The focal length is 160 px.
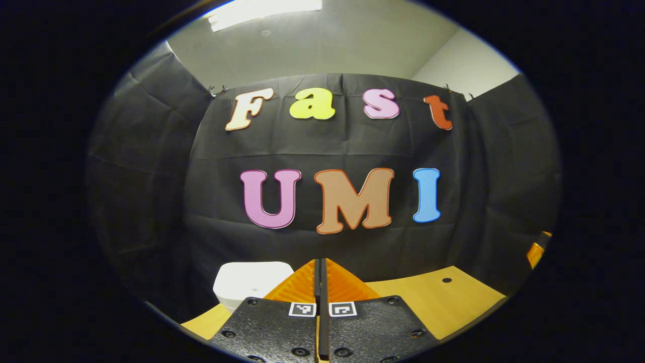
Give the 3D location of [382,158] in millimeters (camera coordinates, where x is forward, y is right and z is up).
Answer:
(633, 255, 117)

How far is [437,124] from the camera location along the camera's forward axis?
1.937 feet

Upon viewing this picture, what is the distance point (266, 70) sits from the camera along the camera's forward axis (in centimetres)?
145.1

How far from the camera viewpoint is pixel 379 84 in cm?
68.4

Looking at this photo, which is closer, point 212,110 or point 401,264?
point 401,264

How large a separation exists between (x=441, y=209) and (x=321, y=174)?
58.1cm

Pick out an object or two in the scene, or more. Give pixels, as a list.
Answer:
- wooden table [433,302]
- white desktop bin [250,283]

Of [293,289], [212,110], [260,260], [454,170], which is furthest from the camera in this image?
[212,110]

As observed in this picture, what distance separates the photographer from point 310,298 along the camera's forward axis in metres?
0.073

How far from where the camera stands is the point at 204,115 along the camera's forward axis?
76.7 centimetres

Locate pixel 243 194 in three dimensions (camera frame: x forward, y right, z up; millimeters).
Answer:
(687, -374, -61)

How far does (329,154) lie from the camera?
66.7cm

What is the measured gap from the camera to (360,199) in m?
0.629

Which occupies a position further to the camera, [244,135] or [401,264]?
[244,135]

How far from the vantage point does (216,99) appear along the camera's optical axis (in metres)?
0.796

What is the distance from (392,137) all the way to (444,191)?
1.231 feet

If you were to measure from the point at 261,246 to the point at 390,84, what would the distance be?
1.184m

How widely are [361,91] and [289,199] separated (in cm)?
71.7
